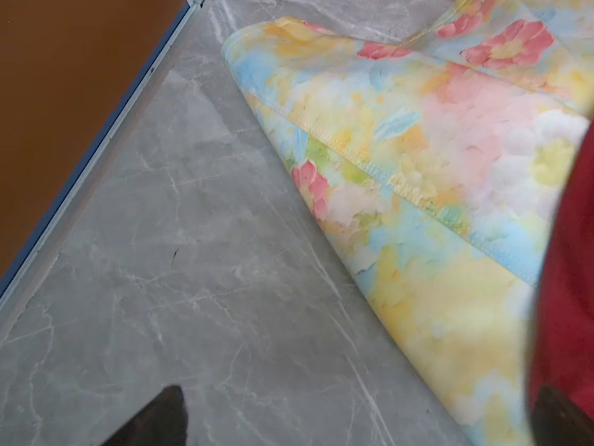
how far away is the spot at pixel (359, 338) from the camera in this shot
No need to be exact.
Approximately 202 millimeters.
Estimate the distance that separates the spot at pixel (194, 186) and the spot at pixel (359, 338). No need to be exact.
Approximately 151 millimeters.
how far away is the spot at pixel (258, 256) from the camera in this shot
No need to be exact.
Approximately 236 millimeters.
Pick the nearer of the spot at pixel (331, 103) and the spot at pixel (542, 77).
The spot at pixel (542, 77).
